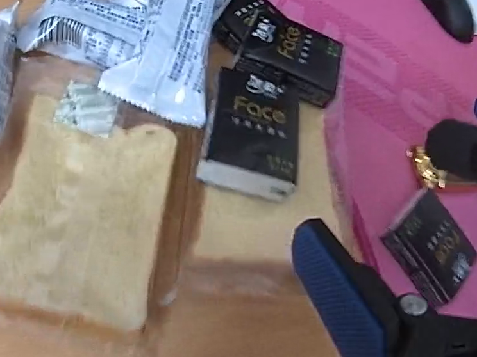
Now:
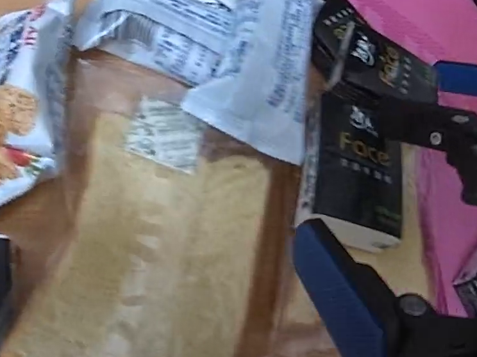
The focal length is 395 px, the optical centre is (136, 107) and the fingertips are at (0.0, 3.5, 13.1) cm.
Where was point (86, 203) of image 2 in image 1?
[22, 162]
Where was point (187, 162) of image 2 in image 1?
[104, 129]
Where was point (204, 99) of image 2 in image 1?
[115, 78]
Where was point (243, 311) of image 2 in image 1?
[154, 251]
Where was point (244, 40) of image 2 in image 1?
[148, 30]
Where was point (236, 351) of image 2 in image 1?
[149, 283]
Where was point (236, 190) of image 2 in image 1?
[147, 151]
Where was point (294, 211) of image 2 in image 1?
[196, 164]
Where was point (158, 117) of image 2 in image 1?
[81, 96]
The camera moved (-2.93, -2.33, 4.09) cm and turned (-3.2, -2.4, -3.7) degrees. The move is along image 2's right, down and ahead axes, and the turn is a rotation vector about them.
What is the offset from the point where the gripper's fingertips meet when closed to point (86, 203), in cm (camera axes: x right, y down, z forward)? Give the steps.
Same point in image 1: (22, 162)
Lens distortion: small
Corrected for the turn = (22, 162) rotated by (3.2, 2.4, 3.7) degrees = (38, 132)
Shift in y = 132 - 203 = -71 px
Pixels from centre = 132 - 107 = 25 px
Depth = (focal length · move down - pixels from centre · move ahead) / shift = (395 · (-2.33) - 25 · 4.09) / (-71) = (-920.35 - 102.25) / (-71) = -1022.6 / (-71) = 14.4 cm
Right of the camera = (x - centre x) · depth / focal length = (86 - 136) · 14.4 / 395 = -1.8 cm
Down from the camera = (y - centre y) · depth / focal length = (203 - 107) · 14.4 / 395 = 3.5 cm
From the fingertips = (right, down, depth) - fingertips = (-1.8, 3.5, 14.4) - (0.0, 3.5, 13.1) = (-1.8, 0.0, 1.3) cm
Would closing now pinch that exact spot? maybe
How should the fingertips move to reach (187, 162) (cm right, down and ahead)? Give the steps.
Same point in image 1: (104, 129)
Lens distortion: small
Corrected for the turn = (104, 129) rotated by (3.2, 2.4, 3.7) degrees = (120, 105)
Shift in x = 120 - 187 = -67 px
Pixels from centre = 120 - 136 = -16 px
Depth = (focal length · move right - pixels from centre · move ahead) / shift = (395 · (-2.93) - (-16) · 4.09) / (-67) = (-1157.35 - (-65.44)) / (-67) = -1091.91 / (-67) = 16.3 cm
Right of the camera = (x - centre x) · depth / focal length = (187 - 136) · 16.3 / 395 = 2.1 cm
Down from the camera = (y - centre y) · depth / focal length = (162 - 107) · 16.3 / 395 = 2.3 cm
From the fingertips = (right, down, depth) - fingertips = (2.1, 2.3, 16.3) - (0.0, 3.5, 13.1) = (2.1, -1.2, 3.2) cm
Would closing now pinch that exact spot? no
